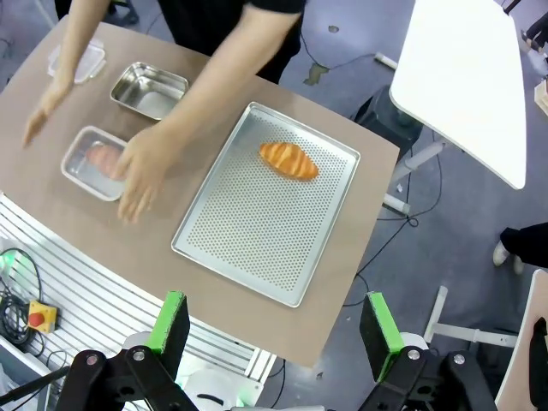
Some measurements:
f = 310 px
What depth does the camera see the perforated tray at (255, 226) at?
68.5 cm
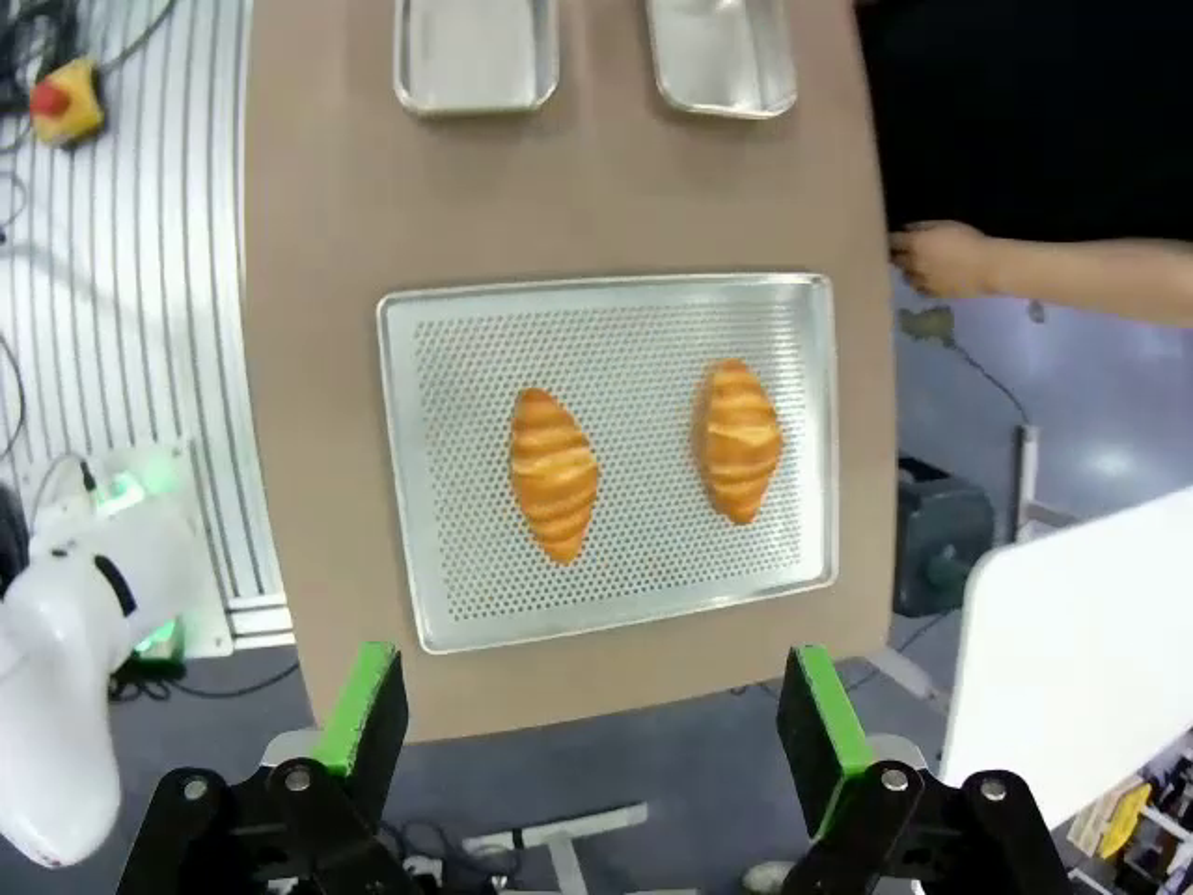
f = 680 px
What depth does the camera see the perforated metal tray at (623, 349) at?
57.1 cm
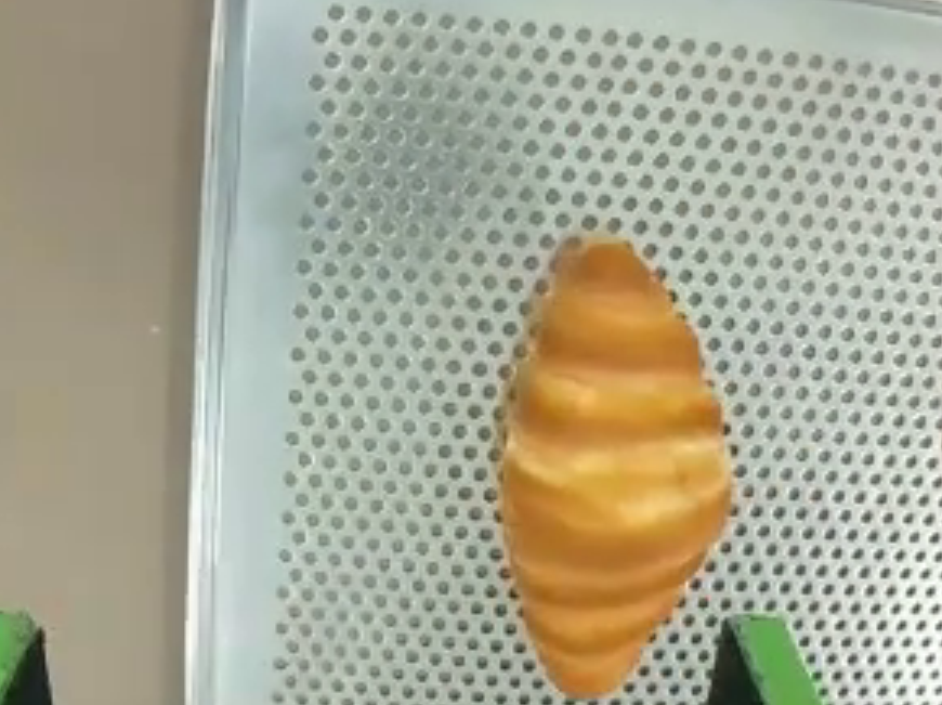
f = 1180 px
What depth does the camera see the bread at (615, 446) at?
32.4 cm
